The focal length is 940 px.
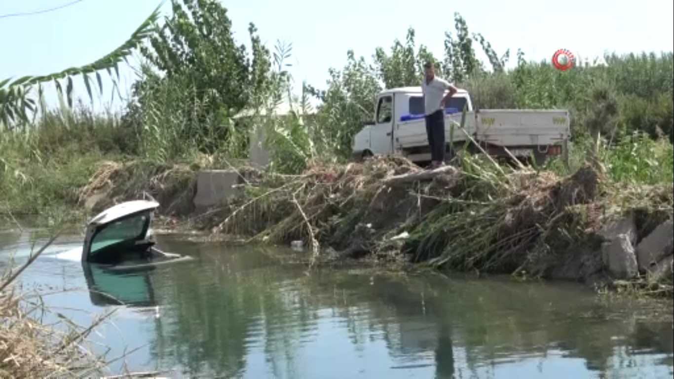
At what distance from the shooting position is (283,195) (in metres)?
18.9

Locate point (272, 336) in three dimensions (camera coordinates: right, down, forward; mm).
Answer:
(-706, 1615, 10273)

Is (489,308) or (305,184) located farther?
(305,184)

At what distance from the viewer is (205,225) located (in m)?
22.1

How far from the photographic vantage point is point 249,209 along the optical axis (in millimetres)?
19875

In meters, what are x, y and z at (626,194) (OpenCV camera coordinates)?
(3.78, 0.06, 12.21)

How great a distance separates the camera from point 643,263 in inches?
432

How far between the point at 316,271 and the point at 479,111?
432 centimetres

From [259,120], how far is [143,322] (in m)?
12.8

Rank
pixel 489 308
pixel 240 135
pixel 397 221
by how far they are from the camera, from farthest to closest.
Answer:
pixel 240 135 > pixel 397 221 > pixel 489 308

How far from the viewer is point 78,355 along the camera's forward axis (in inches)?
286

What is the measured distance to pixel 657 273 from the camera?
9.75 meters

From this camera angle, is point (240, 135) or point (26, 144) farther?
point (240, 135)

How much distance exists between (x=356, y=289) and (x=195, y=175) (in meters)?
11.8

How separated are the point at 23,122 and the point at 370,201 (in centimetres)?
1080

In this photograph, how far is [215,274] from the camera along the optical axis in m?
15.4

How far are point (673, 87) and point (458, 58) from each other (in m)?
28.6

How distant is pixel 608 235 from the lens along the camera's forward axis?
11.8m

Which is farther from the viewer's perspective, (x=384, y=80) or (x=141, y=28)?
(x=384, y=80)

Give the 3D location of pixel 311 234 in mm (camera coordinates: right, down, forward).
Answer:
(-475, 819, 17188)

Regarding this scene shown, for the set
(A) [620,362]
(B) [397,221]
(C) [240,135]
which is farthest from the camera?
(C) [240,135]

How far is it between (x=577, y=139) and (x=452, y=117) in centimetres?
234

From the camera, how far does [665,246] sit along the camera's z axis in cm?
974
